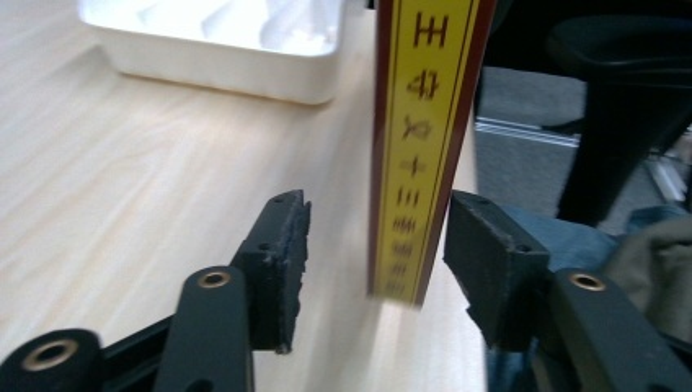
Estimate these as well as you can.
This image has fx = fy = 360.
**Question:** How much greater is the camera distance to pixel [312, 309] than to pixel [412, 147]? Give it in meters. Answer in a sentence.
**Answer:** Pixel [312, 309] sits 0.081 m further back.

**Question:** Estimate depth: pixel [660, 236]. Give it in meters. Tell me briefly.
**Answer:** Roughly 0.261 m from the viewpoint.

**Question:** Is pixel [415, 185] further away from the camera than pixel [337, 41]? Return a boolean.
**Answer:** false

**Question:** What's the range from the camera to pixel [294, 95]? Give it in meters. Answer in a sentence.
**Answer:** It's roughly 0.296 m from the lens.

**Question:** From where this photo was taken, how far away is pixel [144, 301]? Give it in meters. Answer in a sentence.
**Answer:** That's 0.186 m.

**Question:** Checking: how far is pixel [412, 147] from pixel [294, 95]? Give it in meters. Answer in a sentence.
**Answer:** I'd say 0.211 m.

